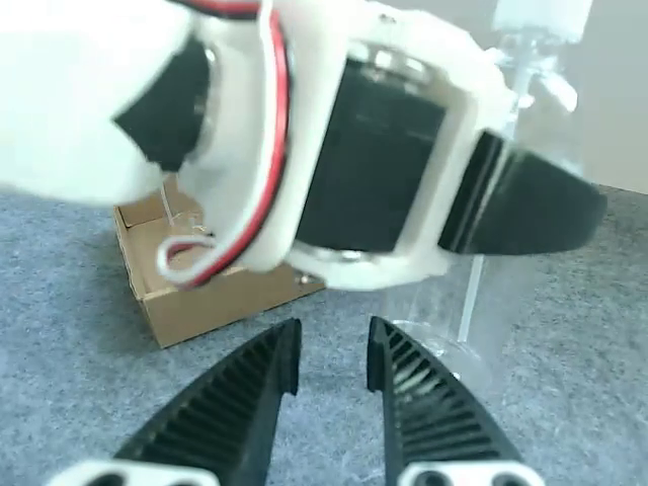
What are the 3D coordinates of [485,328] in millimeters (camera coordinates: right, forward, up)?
(90, 274, -51)

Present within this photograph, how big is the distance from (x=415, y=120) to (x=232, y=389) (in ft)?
0.218

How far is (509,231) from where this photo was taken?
0.086 meters

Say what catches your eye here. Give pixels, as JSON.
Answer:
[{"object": "bottle", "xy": [521, 97]}]

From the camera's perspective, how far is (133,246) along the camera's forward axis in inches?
13.53

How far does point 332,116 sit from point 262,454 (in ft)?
0.225

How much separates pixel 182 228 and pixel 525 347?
25.8 centimetres

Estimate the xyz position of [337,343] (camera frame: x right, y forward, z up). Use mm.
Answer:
(2, 267, -59)

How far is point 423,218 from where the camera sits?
0.082 metres

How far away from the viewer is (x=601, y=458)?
0.687ft

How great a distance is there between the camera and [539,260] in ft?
1.063

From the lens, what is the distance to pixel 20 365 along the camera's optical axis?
0.851 ft

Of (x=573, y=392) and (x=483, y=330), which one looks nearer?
(x=573, y=392)

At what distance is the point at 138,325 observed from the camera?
283mm

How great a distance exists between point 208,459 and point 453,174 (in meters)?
0.065

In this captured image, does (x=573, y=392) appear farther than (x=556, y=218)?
Yes

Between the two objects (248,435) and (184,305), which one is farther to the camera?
(184,305)

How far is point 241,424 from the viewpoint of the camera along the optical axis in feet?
0.289
